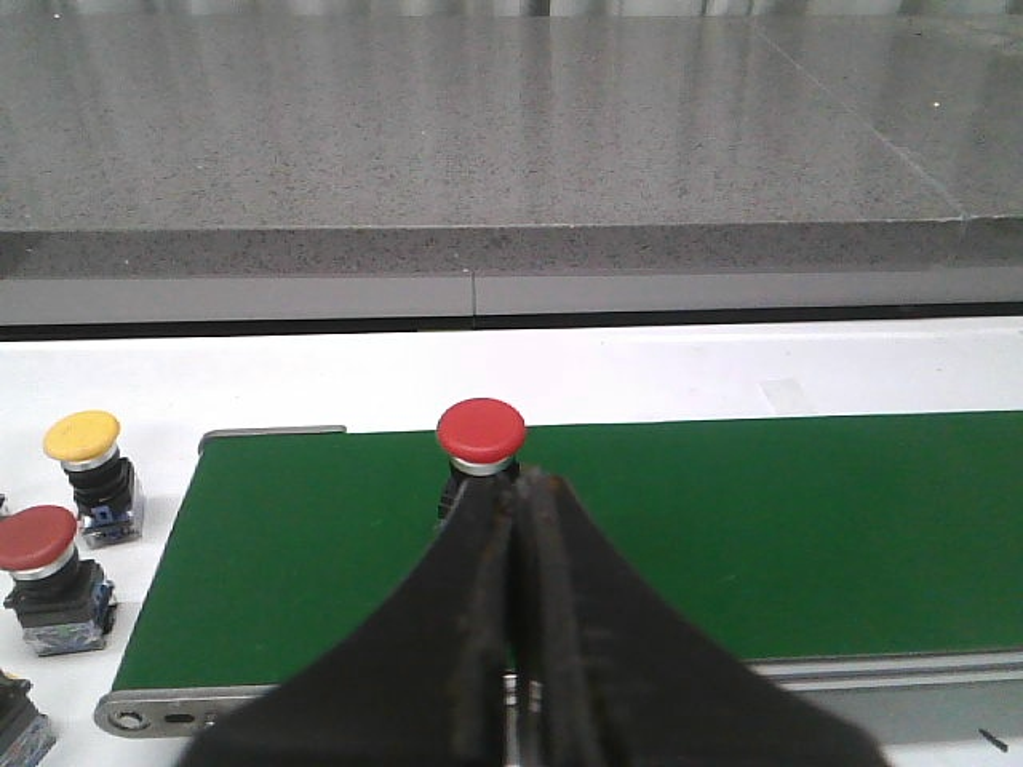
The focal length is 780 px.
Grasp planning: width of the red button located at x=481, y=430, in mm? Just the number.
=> 35
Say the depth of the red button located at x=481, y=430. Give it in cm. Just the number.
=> 30.7
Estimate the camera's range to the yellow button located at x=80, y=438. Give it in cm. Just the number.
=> 42.4
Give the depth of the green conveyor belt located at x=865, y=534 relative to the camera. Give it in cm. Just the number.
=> 38.0
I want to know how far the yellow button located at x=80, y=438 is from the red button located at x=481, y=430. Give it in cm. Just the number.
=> 24.9
